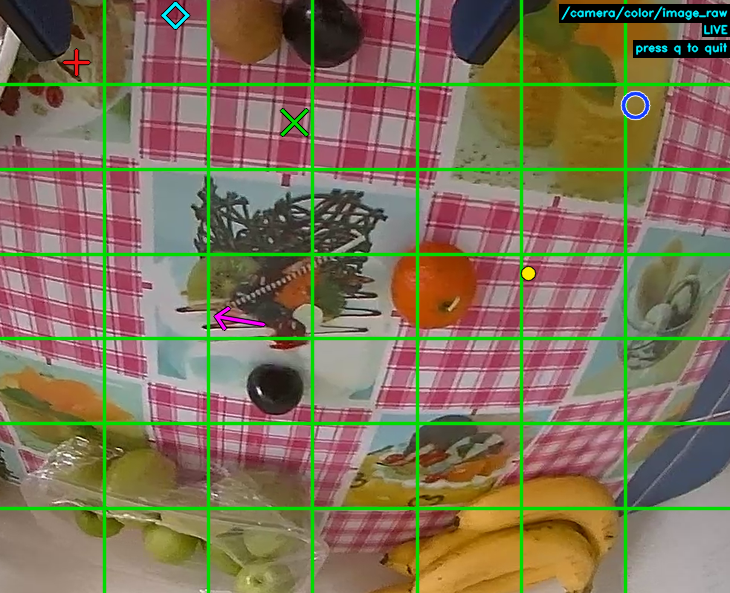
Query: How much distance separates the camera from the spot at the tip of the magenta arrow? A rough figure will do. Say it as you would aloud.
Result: eight inches
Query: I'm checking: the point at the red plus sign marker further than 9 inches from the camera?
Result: no
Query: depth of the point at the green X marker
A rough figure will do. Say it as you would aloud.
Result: six inches
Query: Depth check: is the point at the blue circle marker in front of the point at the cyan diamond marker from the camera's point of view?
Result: no
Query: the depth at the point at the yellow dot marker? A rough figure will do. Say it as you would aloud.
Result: nine inches
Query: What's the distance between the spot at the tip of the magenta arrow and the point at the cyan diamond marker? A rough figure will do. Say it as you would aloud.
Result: five inches
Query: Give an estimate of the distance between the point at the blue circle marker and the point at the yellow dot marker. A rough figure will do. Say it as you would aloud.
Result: four inches
